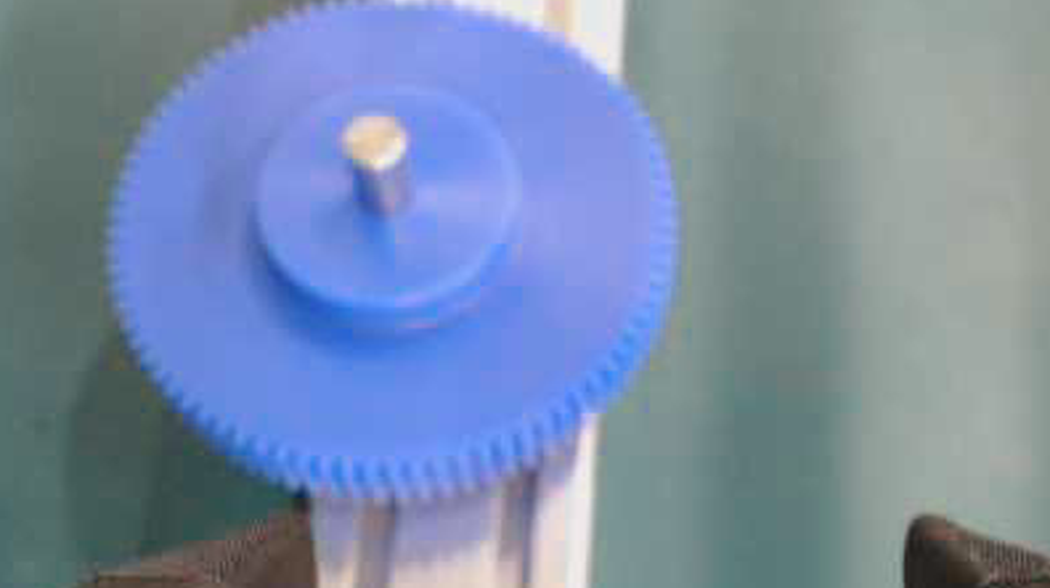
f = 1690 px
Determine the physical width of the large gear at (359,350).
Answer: 12.5cm
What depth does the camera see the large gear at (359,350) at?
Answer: 35.6cm
